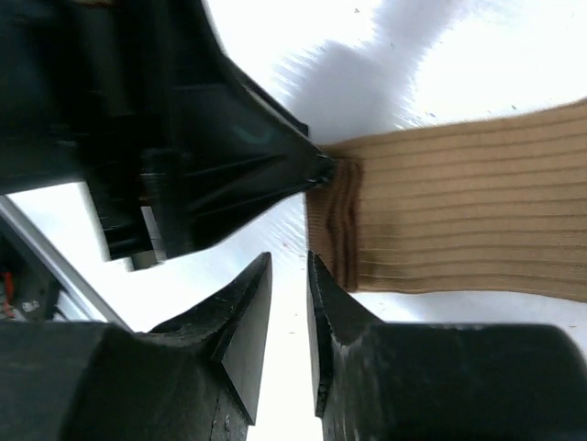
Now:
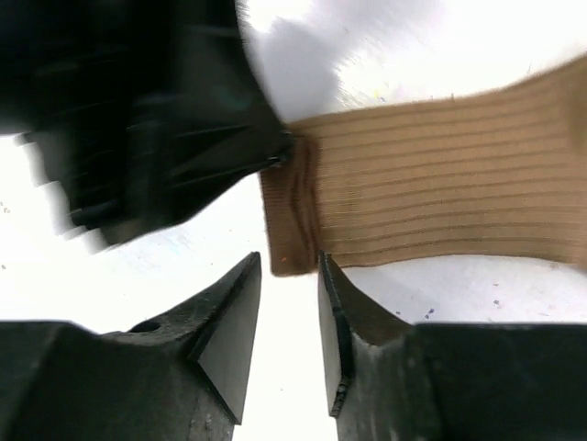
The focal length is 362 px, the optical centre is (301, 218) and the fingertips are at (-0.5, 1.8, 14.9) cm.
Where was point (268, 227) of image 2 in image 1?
[309, 246]
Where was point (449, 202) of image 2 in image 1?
[501, 233]
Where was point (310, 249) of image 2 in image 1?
[346, 271]
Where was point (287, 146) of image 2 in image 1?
[327, 168]
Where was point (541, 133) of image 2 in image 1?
out of view
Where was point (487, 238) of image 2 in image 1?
[546, 277]
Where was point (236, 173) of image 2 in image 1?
[273, 196]
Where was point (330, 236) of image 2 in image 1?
[368, 259]
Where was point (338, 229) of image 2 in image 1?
[377, 252]
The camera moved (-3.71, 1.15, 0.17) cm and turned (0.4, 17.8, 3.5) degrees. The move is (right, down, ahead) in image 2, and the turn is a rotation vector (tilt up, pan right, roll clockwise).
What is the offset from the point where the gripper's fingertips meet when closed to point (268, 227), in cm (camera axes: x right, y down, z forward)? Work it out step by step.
Match in image 1: (309, 246)
Lens distortion: small
Corrected for the turn = (309, 246) rotated by (-0.4, -17.8, -3.5) degrees = (195, 253)
Shift in x = 195 − 268 = -73 px
Pixels from centre = 195 − 301 = -106 px
Depth = (focal length × move right − pixels from centre × move ahead) / shift = (362 × (-3.71) − (-106) × 0.17) / (-73) = (-1343.02 − (-18.02)) / (-73) = -1325 / (-73) = 18.2 cm
Right of the camera = (x − centre x) × depth / focal length = (268 − 301) × 18.2 / 362 = -1.7 cm
Down from the camera = (y − centre y) × depth / focal length = (227 − 218) × 18.2 / 362 = 0.5 cm
Offset = (right, down, depth) − fingertips = (-1.7, 0.5, 18.2) − (-0.5, 1.8, 14.9) = (-1.2, -1.3, 3.3) cm
Between the fingers? no
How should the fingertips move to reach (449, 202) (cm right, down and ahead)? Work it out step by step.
Match in image 1: (501, 233)
Lens distortion: small
Corrected for the turn = (501, 233) rotated by (-0.4, -17.8, -3.5) degrees = (373, 226)
Shift in x = 373 − 449 = -76 px
Pixels from centre = 373 − 301 = 72 px
Depth = (focal length × move right − pixels from centre × move ahead) / shift = (362 × (-3.71) − 72 × 0.17) / (-76) = (-1343.02 − 12.24) / (-76) = -1355.26 / (-76) = 17.8 cm
Right of the camera = (x − centre x) × depth / focal length = (449 − 301) × 17.8 / 362 = 7.3 cm
Down from the camera = (y − centre y) × depth / focal length = (202 − 218) × 17.8 / 362 = -0.8 cm
Offset = (right, down, depth) − fingertips = (7.3, -0.8, 17.8) − (-0.5, 1.8, 14.9) = (7.8, -2.6, 2.9) cm
Between the fingers? no
